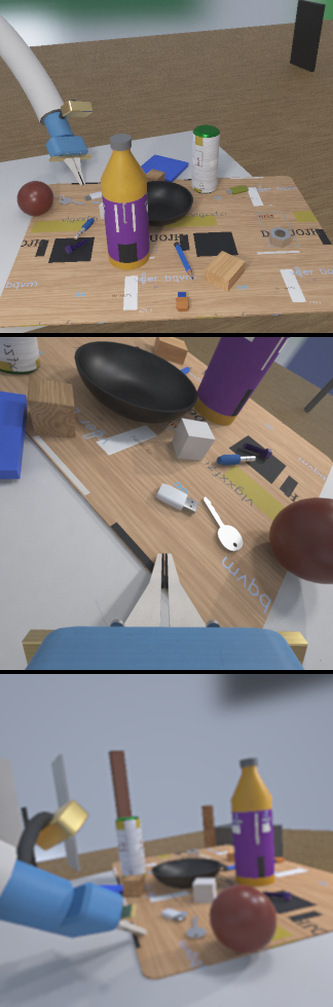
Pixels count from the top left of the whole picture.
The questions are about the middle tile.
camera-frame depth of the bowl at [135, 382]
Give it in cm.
Approximately 26.1cm.
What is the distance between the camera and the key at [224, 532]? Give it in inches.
Roughly 6.8in from the viewpoint.
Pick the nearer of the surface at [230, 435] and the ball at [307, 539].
The ball at [307, 539] is in front.
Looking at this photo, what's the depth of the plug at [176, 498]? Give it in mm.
171mm, roughly.
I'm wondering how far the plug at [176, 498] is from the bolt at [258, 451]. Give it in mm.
Somewhere around 159mm.
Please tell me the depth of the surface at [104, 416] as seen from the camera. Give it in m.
Close to 0.212m.
